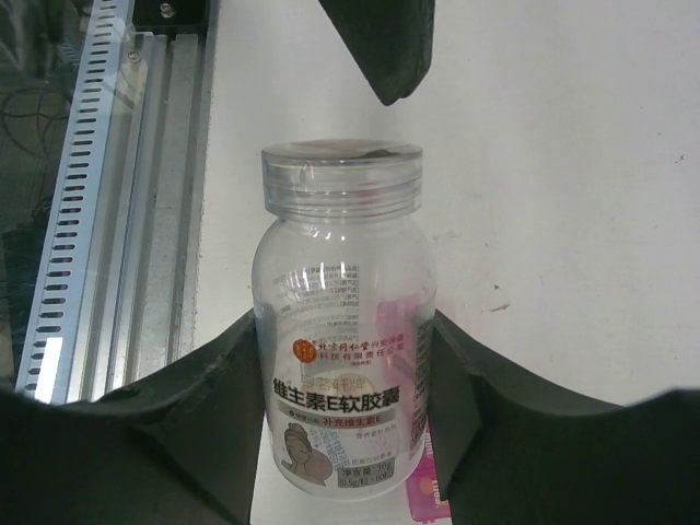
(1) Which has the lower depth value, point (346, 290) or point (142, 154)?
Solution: Point (346, 290)
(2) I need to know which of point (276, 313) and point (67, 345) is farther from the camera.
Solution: Point (67, 345)
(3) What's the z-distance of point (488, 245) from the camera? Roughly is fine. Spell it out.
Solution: Three hundred thirty-eight millimetres
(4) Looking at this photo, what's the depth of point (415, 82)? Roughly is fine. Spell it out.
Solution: One hundred nineteen millimetres
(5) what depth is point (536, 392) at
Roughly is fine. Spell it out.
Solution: Seventy-six millimetres
